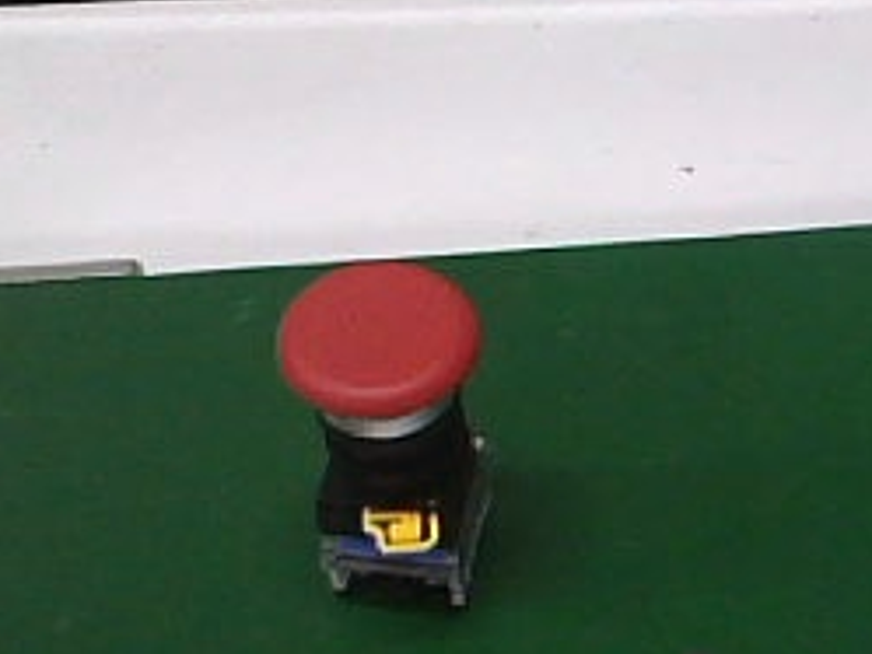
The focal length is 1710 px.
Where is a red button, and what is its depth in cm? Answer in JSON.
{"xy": [376, 347], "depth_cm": 32.1}
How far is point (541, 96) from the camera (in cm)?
56.4
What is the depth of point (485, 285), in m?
0.429
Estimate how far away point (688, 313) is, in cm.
42.5
